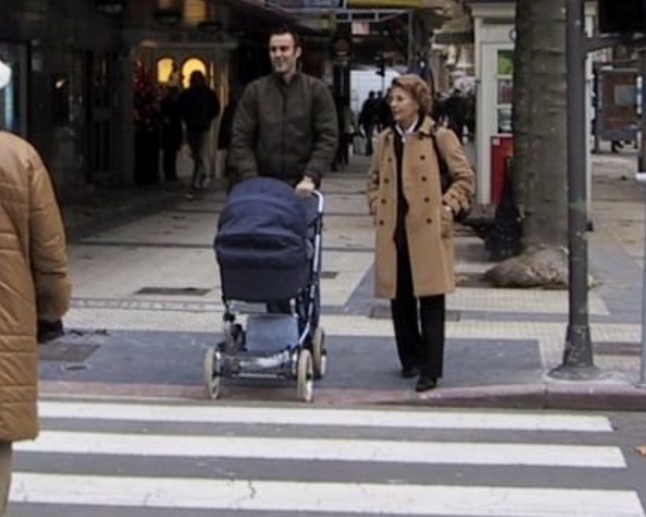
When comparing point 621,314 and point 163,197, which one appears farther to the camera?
point 163,197

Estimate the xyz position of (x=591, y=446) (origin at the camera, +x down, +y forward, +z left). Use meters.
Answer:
(0.99, 8.02, -1.41)

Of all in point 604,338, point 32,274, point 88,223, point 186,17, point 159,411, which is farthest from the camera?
point 186,17

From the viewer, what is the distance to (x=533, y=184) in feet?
44.7

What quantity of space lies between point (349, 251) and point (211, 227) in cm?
300

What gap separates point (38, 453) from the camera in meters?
7.63

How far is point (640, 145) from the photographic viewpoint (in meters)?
30.6

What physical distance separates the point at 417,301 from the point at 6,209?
456 centimetres

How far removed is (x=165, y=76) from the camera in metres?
28.4

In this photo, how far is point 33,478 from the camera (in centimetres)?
706

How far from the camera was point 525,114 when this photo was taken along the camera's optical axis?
14350 mm

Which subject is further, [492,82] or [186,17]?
[186,17]

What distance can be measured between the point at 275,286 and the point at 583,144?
2.29 meters

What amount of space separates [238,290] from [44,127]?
13.9 m

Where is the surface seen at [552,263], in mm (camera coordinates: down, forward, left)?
(46, 13599, -2059)

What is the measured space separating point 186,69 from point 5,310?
2363cm

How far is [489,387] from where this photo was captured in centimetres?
926

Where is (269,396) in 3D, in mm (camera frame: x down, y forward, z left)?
(844, 9205, 324)

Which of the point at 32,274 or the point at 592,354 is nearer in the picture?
the point at 32,274

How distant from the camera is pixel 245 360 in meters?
9.05

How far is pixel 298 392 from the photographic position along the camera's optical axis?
9.12m

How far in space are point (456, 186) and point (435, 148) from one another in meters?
0.26

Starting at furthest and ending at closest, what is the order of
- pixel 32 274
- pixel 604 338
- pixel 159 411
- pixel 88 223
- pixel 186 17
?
pixel 186 17
pixel 88 223
pixel 604 338
pixel 159 411
pixel 32 274
